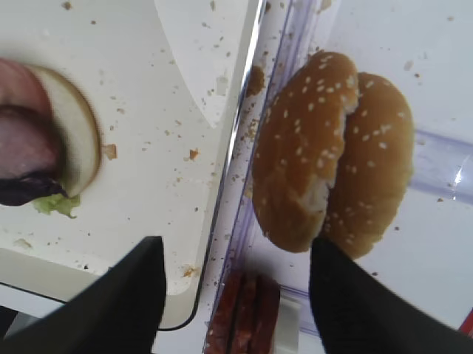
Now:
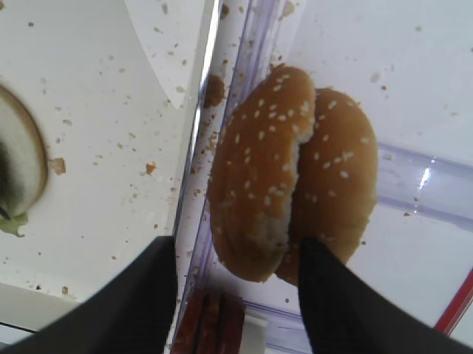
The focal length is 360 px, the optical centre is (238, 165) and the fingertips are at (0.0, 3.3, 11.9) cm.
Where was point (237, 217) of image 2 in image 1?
[288, 182]
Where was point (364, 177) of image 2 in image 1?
[401, 148]
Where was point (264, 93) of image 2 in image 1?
[310, 71]
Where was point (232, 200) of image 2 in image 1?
[282, 167]
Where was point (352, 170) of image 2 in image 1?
[389, 141]
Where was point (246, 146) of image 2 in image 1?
[295, 118]
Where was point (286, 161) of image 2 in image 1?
[336, 126]
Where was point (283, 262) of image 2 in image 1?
[323, 231]
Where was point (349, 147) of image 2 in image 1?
[386, 120]
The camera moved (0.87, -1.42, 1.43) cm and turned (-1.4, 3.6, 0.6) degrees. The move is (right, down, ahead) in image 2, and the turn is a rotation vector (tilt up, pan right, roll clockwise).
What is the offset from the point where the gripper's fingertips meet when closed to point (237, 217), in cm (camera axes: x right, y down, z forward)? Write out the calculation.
Match in image 1: (288, 182)
Lens distortion: small
With the camera's turn undone = (288, 182) rotated by (1.4, -3.6, -0.6) degrees = (265, 173)
Disparity in y = 173 - 217 = -44 px
Pixels from centre = 173 - 165 = 8 px
Depth = (focal length × move down - pixels from centre × move ahead) / disparity = (360 × (-1.42) - 8 × 1.43) / (-44) = (-511.2 - 11.44) / (-44) = -522.64 / (-44) = 11.9 cm
Right of the camera = (x - centre x) × depth / focal length = (237 - 238) × 11.9 / 360 = 0.0 cm
Down from the camera = (y - centre y) × depth / focal length = (217 - 165) × 11.9 / 360 = 1.7 cm
Offset = (right, down, depth) - fingertips = (0.0, 1.7, 11.9) - (0.0, 3.3, 11.9) = (0.0, -1.6, 0.0) cm
Would closing now pinch that exact spot? maybe
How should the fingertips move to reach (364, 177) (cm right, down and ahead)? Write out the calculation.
Match in image 1: (401, 148)
Lens distortion: small
With the camera's turn undone = (401, 148) rotated by (1.4, -3.6, -0.6) degrees = (374, 138)
Disparity in y = 138 - 177 = -39 px
Pixels from centre = 138 - 165 = -27 px
Depth = (focal length × move down - pixels from centre × move ahead) / disparity = (360 × (-1.42) - (-27) × 1.43) / (-39) = (-511.2 - (-38.61)) / (-39) = -472.59 / (-39) = 12.1 cm
Right of the camera = (x - centre x) × depth / focal length = (364 - 238) × 12.1 / 360 = 4.2 cm
Down from the camera = (y - centre y) × depth / focal length = (177 - 165) × 12.1 / 360 = 0.4 cm
Offset = (right, down, depth) - fingertips = (4.2, 0.4, 12.1) - (0.0, 3.3, 11.9) = (4.2, -2.9, 0.2) cm
Would closing now pinch that exact spot? no
